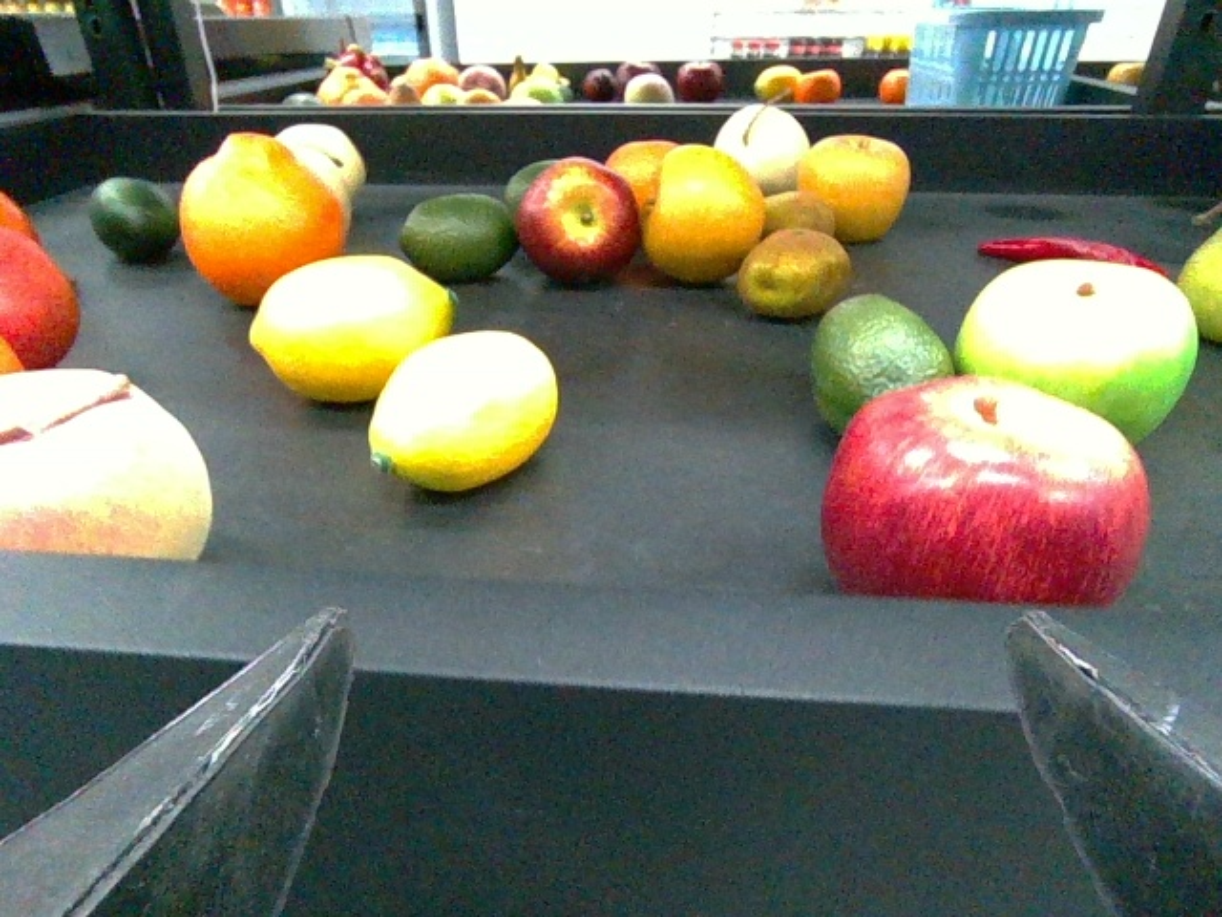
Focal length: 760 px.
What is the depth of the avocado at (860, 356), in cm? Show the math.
Real span ≈ 5.1 cm
Opposite edges: (812, 381), (925, 323)
Span in the image = √((925 − 812)² + (381 − 323)²) = 127 px
Distance from the camera = focal length × real span ÷ span in the image = 760 × 5.1 ÷ 127 = 30.5 cm
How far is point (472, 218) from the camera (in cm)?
50.9
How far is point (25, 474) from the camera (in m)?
0.195
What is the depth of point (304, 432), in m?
0.347
